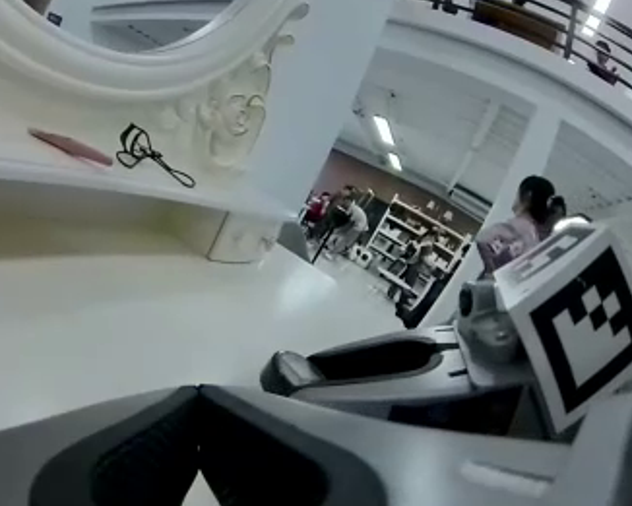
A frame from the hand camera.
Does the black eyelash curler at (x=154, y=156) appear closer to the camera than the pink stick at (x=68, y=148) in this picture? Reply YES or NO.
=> NO.
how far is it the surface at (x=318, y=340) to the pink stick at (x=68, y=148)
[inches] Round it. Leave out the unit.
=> 13
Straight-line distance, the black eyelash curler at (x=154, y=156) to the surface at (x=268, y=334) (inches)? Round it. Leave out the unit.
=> 9
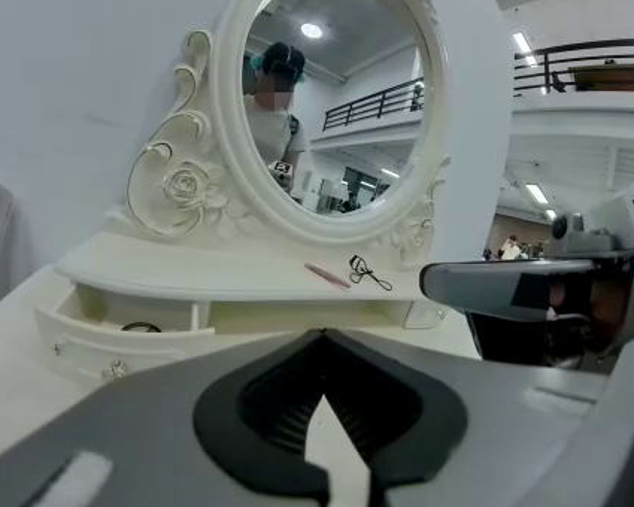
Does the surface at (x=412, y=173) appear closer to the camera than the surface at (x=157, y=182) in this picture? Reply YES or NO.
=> NO.
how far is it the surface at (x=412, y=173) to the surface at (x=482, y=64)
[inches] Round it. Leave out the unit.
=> 22
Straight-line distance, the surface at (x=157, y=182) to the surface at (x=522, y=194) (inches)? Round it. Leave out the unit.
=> 207
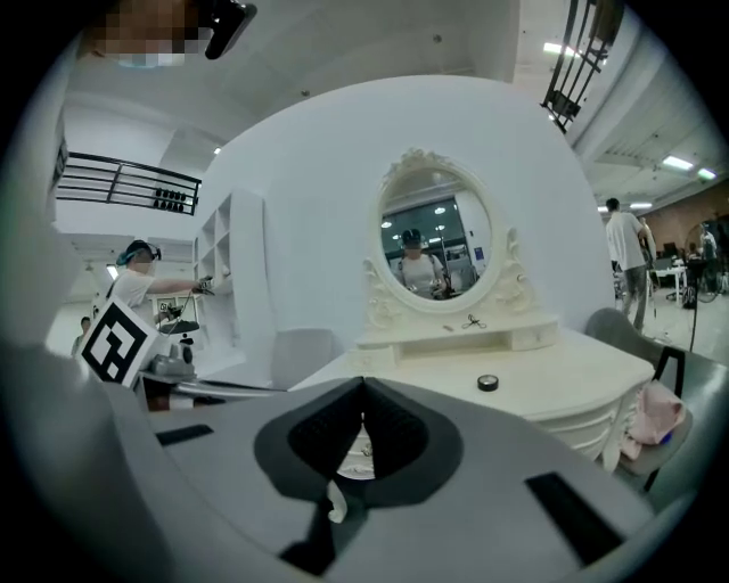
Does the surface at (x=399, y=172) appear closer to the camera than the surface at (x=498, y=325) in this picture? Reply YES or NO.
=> NO.
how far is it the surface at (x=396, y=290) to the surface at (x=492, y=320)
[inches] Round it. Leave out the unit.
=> 15
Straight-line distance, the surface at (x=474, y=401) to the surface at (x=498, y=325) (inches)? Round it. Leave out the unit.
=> 12
